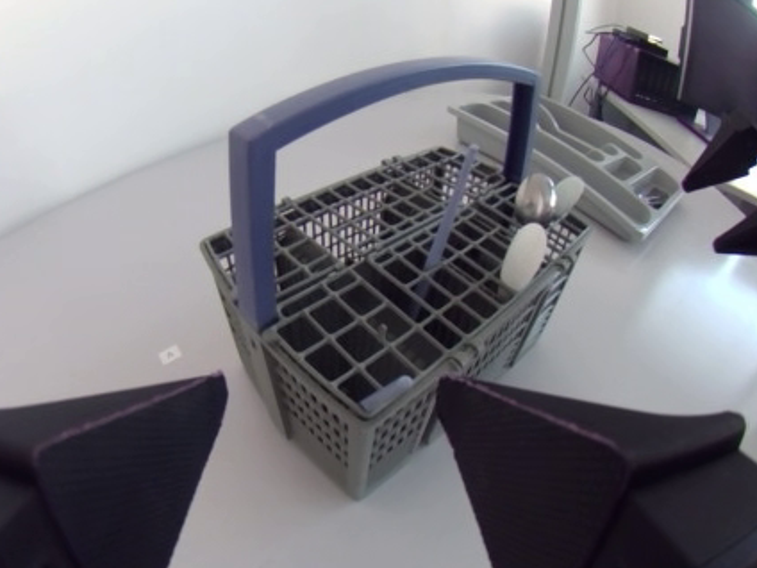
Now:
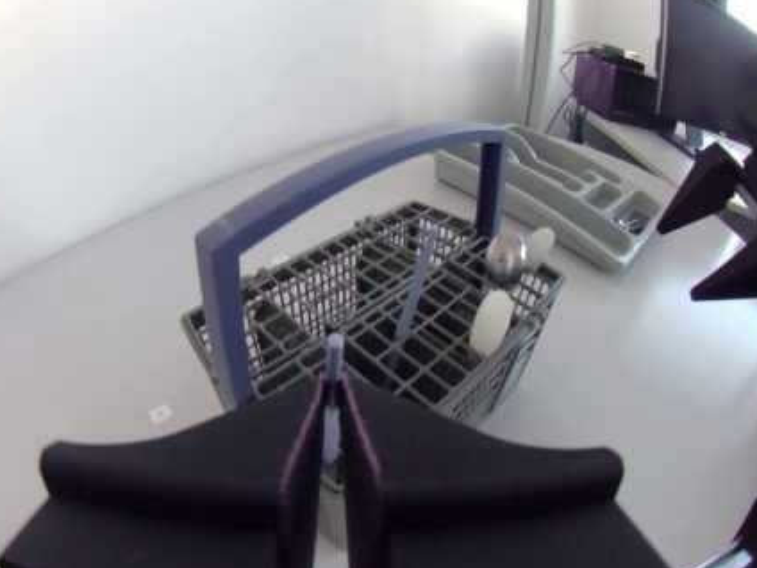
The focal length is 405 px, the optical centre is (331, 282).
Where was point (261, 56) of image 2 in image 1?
[285, 11]
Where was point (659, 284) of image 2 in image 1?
[676, 262]
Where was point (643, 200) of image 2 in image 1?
[663, 179]
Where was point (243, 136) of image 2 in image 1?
[264, 89]
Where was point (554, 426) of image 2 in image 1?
[573, 385]
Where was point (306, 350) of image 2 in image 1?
[333, 275]
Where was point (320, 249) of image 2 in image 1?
[347, 183]
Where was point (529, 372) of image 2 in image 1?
[548, 330]
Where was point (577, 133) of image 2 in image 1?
[597, 113]
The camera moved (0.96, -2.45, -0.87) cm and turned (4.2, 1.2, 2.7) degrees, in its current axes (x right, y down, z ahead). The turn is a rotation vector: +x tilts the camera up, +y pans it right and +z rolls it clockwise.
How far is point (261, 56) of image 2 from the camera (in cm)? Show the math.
Match in image 1: (285, 11)
Lens distortion: too large to triangulate
Depth by eye: about 61.5 cm
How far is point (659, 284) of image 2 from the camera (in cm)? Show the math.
Match in image 1: (676, 262)
Lens distortion: too large to triangulate
Depth by eye: about 41.1 cm
